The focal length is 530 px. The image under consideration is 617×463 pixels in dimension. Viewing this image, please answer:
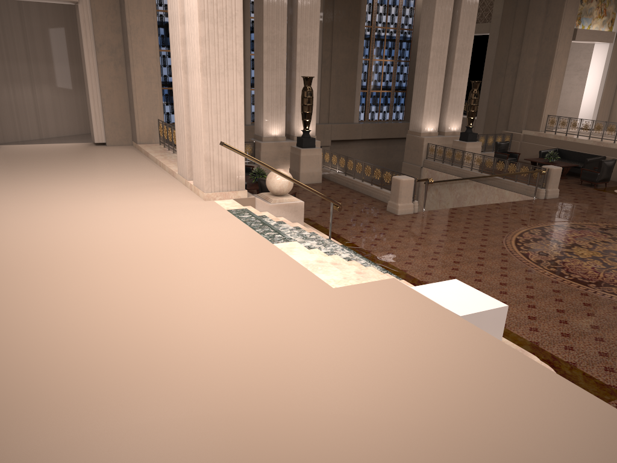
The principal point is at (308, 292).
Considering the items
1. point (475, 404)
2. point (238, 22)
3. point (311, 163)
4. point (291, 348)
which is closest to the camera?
point (475, 404)

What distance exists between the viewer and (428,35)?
16976 millimetres

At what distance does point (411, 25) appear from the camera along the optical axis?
2448cm

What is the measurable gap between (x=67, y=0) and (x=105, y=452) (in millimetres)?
12603

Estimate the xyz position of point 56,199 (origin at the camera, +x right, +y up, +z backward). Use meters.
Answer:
(-4.03, 1.49, -8.49)

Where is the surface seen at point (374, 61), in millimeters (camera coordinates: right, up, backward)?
(3018, 10574, -24282)

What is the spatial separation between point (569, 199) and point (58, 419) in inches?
561

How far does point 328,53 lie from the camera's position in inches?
886

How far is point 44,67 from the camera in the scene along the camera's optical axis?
18.7 m

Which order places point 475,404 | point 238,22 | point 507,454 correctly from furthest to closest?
point 238,22 → point 475,404 → point 507,454

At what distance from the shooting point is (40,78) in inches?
736

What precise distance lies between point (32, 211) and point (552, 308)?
767 cm

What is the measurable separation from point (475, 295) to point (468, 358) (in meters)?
1.75

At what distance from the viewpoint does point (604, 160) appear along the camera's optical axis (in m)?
15.4

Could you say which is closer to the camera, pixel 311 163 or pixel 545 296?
pixel 545 296

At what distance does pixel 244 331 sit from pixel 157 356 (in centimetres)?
77

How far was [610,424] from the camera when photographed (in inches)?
138

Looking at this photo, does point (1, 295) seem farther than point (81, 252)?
No

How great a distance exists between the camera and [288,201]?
31.1 ft

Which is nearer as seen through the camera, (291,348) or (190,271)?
(291,348)

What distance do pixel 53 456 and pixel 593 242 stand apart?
1065 centimetres

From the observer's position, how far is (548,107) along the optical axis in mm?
19270

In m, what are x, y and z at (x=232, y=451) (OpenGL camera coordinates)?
(-0.45, -0.94, -3.14)
